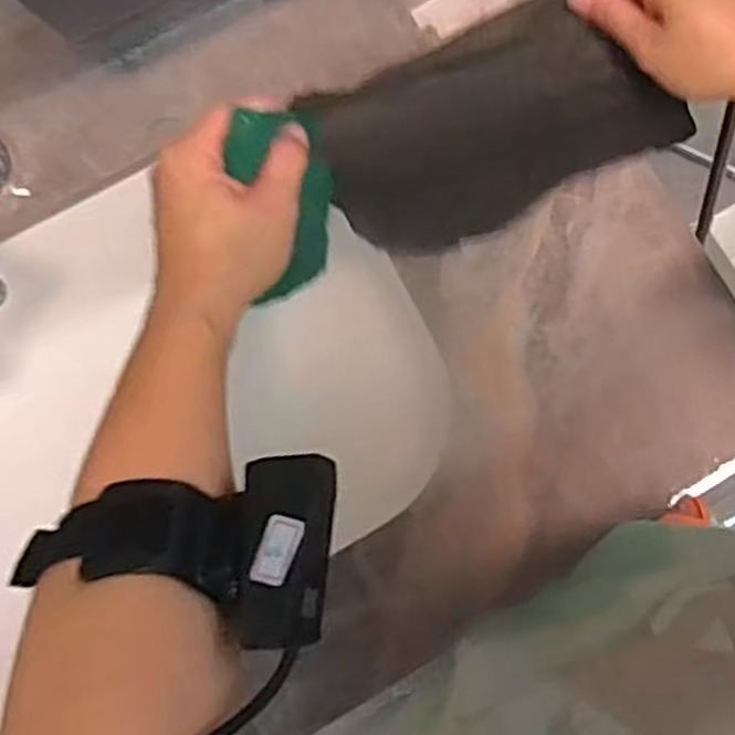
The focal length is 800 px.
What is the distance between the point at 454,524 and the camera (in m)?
0.511

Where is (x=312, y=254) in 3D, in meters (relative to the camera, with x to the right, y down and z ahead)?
(-0.025, -0.065, 0.449)

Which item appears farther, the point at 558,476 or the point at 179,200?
the point at 558,476

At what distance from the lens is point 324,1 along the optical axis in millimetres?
554

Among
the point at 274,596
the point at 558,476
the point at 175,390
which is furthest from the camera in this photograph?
the point at 558,476

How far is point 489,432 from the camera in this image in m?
0.507

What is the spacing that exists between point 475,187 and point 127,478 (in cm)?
25.3

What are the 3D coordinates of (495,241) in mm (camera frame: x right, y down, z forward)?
(88, -85, 514)

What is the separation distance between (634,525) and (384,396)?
0.212 m

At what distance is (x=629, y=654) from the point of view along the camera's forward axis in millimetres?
326

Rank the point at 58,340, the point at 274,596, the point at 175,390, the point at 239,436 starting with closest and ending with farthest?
the point at 274,596
the point at 175,390
the point at 239,436
the point at 58,340

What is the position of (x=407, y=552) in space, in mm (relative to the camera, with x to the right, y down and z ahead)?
(32, 109, 516)

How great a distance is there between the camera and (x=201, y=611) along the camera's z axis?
1.093 ft

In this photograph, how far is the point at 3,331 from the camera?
2.308 feet

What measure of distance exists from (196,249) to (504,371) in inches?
8.31

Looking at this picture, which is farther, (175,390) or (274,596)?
(175,390)

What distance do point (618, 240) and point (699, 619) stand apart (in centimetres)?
25.5

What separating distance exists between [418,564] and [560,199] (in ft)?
0.813

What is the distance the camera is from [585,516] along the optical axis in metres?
0.489

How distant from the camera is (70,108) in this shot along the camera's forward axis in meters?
0.584

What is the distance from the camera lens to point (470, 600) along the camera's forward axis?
50.6 cm

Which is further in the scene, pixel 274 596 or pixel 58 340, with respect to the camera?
pixel 58 340

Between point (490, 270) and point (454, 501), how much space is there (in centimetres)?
14.7
